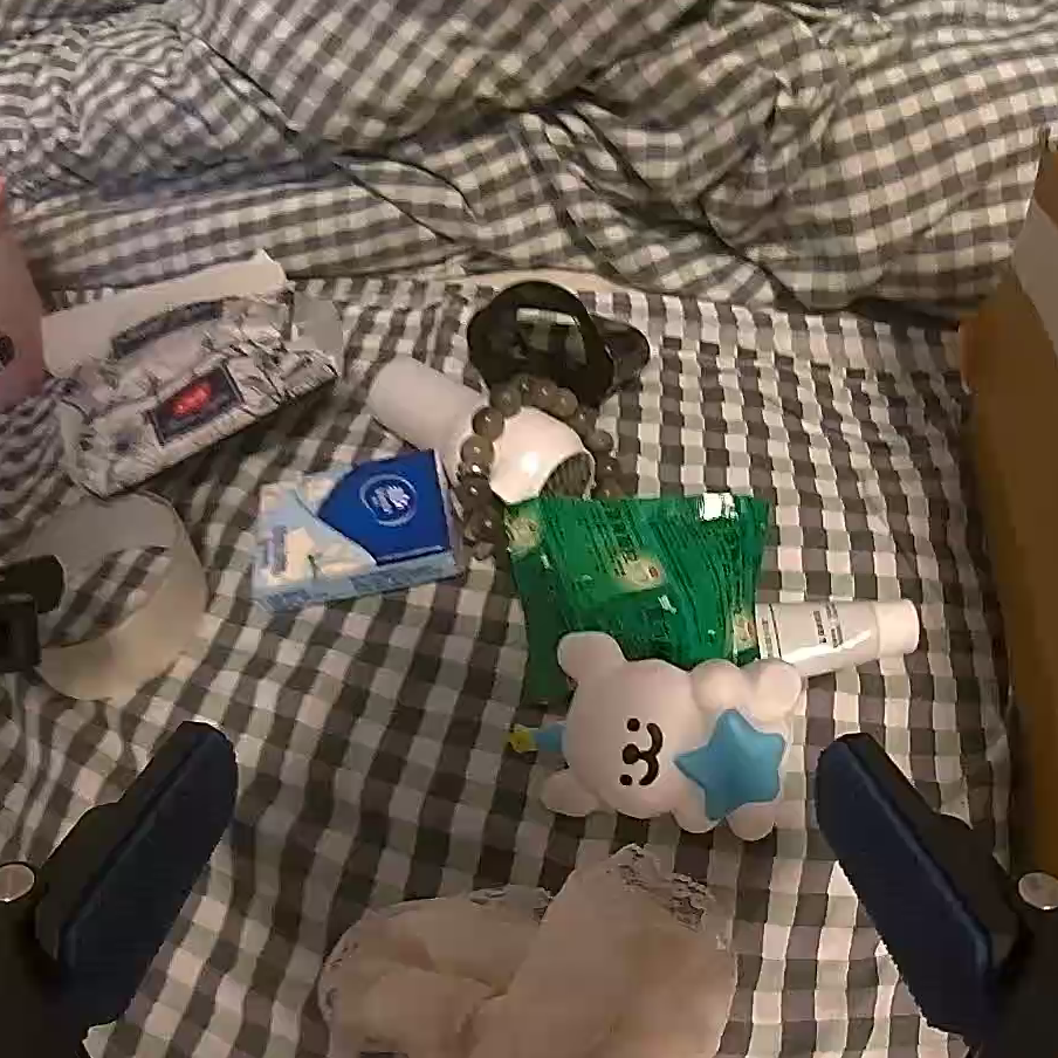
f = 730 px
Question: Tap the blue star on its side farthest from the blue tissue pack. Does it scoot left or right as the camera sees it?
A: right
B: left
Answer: B

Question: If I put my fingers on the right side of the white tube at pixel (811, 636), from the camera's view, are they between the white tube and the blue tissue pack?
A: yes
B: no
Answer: B

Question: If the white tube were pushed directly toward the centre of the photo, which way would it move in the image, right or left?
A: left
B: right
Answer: A

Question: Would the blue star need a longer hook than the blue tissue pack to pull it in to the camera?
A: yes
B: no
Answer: B

